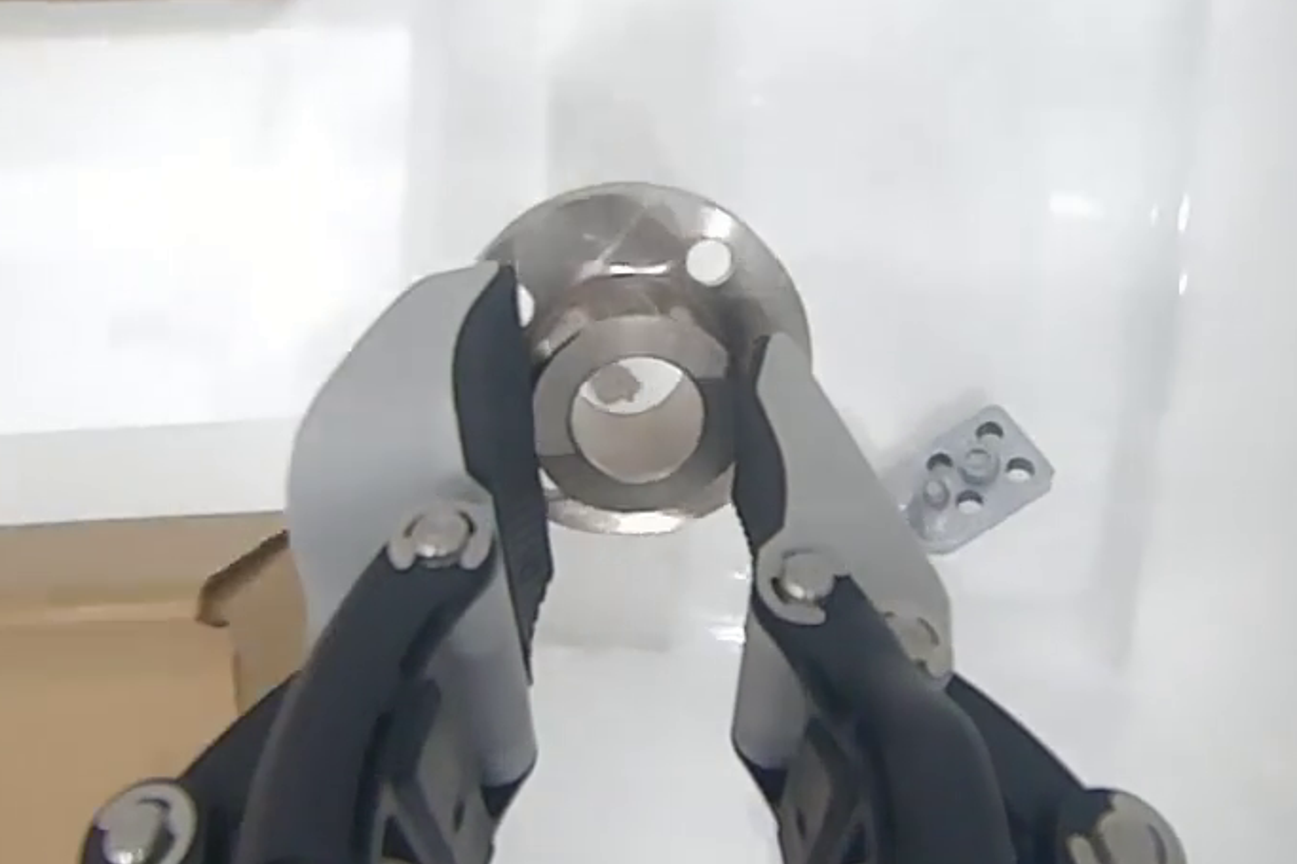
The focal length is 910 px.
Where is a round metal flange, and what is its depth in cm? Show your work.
Position in the image: (648, 291)
Edge pixels: (619, 182), (703, 513)
Apparent size = √((703 - 619)² + (513 - 182)²) = 341 px
True size ≈ 5.2 cm
Distance from the camera = focal length · true size / apparent size = 910 · 5.2 / 341 = 13.9 cm
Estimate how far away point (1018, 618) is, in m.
0.248
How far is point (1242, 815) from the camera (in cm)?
25.4
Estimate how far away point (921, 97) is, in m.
0.231
